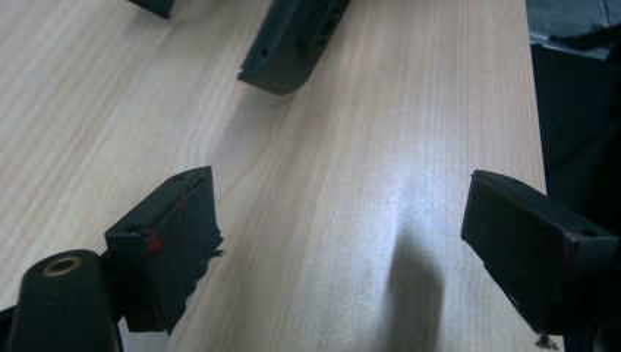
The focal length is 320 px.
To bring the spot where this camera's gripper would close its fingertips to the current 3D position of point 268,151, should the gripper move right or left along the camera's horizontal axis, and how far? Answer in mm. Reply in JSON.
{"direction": "left", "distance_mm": 26}

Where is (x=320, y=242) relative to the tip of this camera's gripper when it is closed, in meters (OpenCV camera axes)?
(-0.006, 0.016, 0.000)

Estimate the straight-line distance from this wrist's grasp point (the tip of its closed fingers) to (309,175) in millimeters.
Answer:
17

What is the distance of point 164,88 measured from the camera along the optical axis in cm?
13.9

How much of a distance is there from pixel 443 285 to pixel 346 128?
7.1cm

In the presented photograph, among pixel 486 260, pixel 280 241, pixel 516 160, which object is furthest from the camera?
pixel 516 160

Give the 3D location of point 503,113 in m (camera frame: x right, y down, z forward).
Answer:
(0.089, -0.029, 0.145)

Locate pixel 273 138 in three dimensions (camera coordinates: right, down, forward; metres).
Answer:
(-0.015, -0.016, 0.132)

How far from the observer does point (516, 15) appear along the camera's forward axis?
0.581 feet

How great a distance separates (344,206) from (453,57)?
0.100 metres

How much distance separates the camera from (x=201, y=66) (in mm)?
146

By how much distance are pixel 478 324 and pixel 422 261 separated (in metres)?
0.026

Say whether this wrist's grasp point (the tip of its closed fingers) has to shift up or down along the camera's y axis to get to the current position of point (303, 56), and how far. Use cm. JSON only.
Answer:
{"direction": "up", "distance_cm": 4.7}

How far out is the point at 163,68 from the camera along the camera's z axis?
0.145 meters

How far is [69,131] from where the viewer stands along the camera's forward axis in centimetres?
12.7

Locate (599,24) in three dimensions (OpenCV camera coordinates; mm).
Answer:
(950, -500, 1041)

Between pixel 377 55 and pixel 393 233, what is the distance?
0.297 ft

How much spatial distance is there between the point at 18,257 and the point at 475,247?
145 mm

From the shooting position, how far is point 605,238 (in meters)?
0.060

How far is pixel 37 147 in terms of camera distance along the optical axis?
0.123m

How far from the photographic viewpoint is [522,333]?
0.342ft

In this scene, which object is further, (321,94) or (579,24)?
(579,24)

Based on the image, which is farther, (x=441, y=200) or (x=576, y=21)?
(x=576, y=21)

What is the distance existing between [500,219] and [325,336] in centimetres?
6.2

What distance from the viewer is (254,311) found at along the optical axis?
10.2 cm

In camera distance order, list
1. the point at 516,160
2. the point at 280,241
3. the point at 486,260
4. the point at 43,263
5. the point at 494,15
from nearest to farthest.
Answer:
the point at 43,263 < the point at 486,260 < the point at 280,241 < the point at 516,160 < the point at 494,15

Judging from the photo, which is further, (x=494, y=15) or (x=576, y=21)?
(x=576, y=21)
